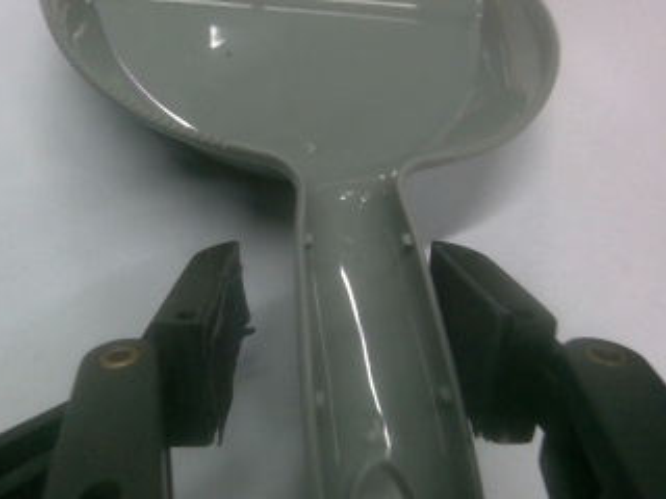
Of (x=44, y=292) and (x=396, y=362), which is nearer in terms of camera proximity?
(x=396, y=362)

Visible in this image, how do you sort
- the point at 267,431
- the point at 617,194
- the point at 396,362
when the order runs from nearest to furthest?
the point at 396,362 < the point at 267,431 < the point at 617,194

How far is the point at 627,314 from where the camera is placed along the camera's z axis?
14.9 cm

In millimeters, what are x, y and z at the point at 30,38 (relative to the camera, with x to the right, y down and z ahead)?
(-115, -80, 160)

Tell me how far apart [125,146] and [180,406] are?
10.6cm

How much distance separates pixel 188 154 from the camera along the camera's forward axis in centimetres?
14.6

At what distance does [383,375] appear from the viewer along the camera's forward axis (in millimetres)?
77

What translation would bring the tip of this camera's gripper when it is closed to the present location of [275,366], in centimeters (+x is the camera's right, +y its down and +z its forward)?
(-1.5, 2.4, 0.8)

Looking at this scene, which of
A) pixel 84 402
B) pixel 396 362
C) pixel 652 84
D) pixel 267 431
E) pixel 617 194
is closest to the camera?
pixel 84 402

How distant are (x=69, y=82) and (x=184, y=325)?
0.135m

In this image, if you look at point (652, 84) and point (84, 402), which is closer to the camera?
point (84, 402)

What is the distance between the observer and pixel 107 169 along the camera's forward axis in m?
0.140

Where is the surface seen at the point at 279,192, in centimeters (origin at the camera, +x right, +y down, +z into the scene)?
(-1.7, -1.8, 14.4)

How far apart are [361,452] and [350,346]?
0.057 ft

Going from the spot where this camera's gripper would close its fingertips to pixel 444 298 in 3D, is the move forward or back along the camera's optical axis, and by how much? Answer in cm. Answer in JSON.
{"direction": "back", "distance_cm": 2.3}

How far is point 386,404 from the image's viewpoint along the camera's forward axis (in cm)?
7.5

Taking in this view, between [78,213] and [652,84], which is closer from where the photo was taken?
[78,213]

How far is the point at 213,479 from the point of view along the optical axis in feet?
0.348

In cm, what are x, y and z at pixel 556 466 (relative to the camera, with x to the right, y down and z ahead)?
(3.2, 3.1, 6.7)

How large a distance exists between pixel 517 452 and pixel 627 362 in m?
0.066

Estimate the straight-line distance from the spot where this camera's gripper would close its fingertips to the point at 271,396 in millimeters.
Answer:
35

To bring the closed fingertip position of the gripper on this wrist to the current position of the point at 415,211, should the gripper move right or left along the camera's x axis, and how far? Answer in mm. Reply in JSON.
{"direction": "right", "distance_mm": 28}

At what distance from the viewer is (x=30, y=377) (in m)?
0.107

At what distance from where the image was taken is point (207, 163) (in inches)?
5.71

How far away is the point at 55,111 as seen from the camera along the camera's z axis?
146mm

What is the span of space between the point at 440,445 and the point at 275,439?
0.054 meters

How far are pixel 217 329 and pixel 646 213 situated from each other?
166mm
